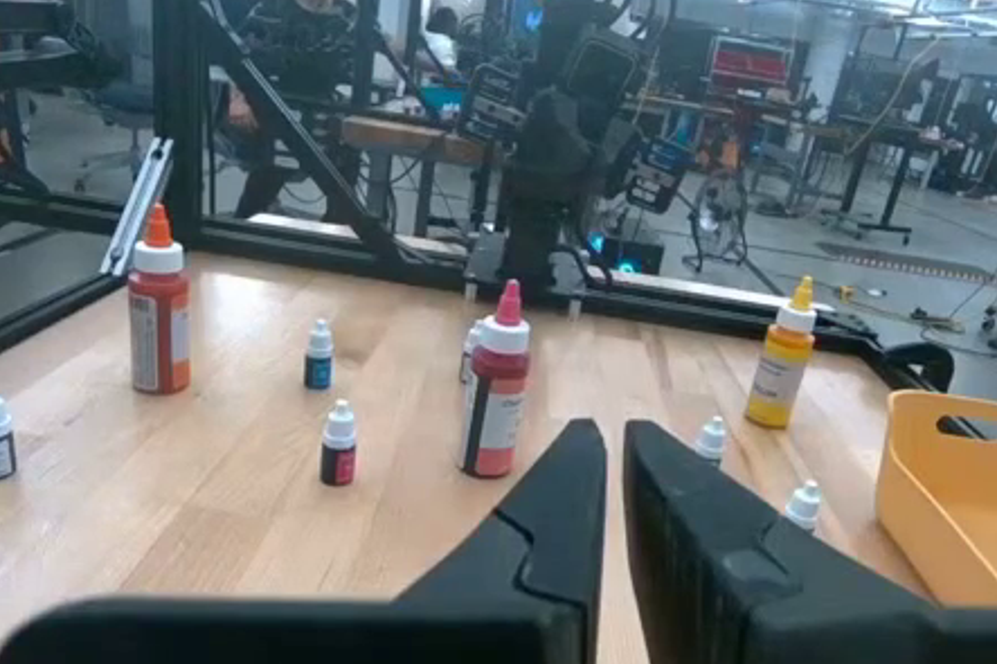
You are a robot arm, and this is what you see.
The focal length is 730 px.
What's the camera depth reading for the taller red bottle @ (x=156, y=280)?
Roughly 17.8 inches.
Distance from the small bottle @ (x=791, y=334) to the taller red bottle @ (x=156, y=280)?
Somewhere around 17.5 inches.
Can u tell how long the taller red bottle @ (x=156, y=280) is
Around 4.7 inches, longest side.
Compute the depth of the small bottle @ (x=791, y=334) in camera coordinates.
That's 21.9 inches.
